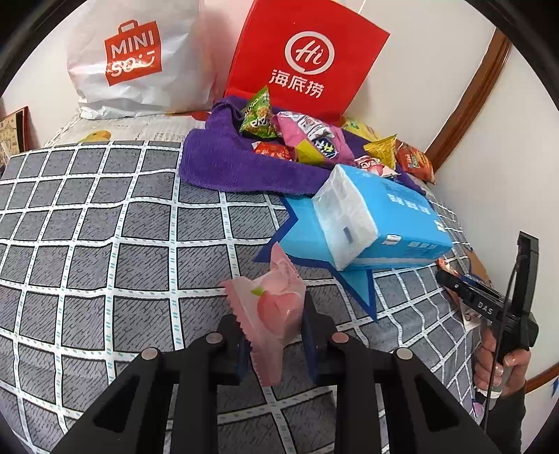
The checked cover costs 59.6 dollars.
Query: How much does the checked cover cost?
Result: 59.6 dollars
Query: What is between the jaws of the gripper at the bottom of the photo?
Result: A small pink packet
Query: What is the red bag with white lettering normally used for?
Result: Carrying shopping
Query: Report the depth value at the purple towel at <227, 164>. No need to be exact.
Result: 172 mm
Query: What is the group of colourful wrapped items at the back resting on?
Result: The colourful wrapped items are on a purple cloth.
